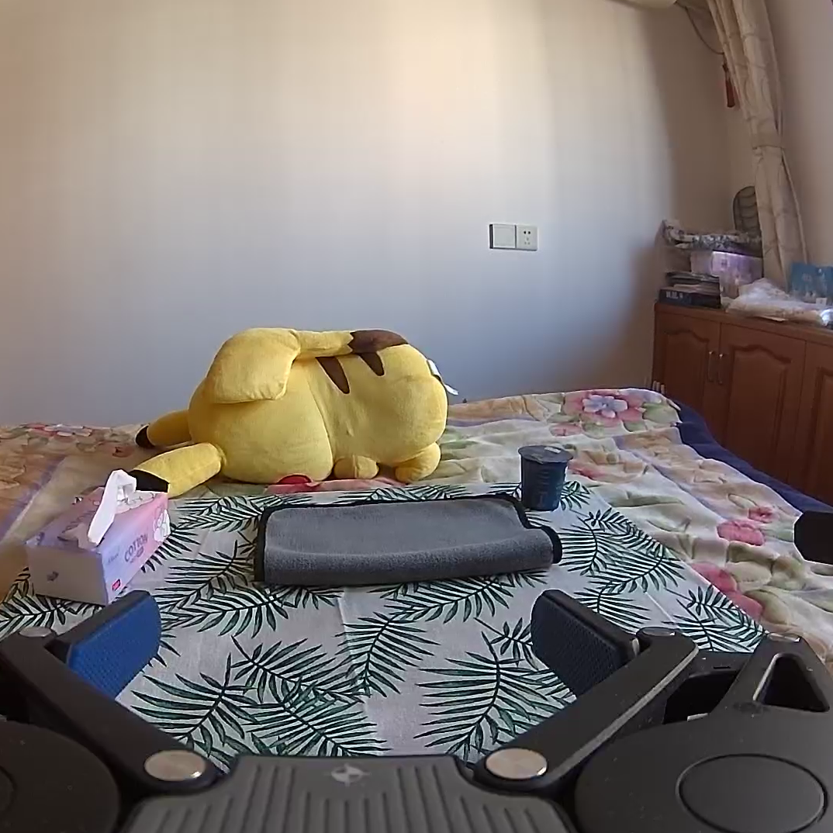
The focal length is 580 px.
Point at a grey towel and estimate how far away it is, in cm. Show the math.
Location: (403, 541)
Opposite edges: (257, 550), (555, 533)
Span in pixels = √((555 - 257)² + (550 - 533)²) = 298 px
Actual span ≈ 28.1 cm
Distance from the camera = focal length · actual span / span in pixels = 580 · 28.1 / 298 = 54.7 cm
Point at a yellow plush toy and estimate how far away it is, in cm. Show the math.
Location: (322, 409)
Opposite edges: (289, 329), (297, 479)
Span in pixels = √((297 - 289)² + (479 - 329)²) = 150 px
Actual span ≈ 21.4 cm
Distance from the camera = focal length · actual span / span in pixels = 580 · 21.4 / 150 = 82.7 cm
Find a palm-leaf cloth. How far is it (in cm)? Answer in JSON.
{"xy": [314, 661], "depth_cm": 39.8}
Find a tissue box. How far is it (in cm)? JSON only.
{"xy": [101, 549], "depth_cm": 45.0}
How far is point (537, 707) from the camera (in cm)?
33.2
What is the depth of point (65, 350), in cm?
168.5
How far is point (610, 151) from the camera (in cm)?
164.2
